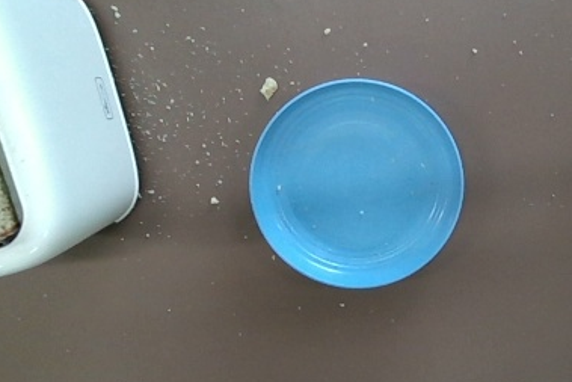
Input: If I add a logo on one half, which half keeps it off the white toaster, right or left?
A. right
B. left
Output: A. right
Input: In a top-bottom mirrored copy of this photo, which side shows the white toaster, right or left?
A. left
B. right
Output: A. left
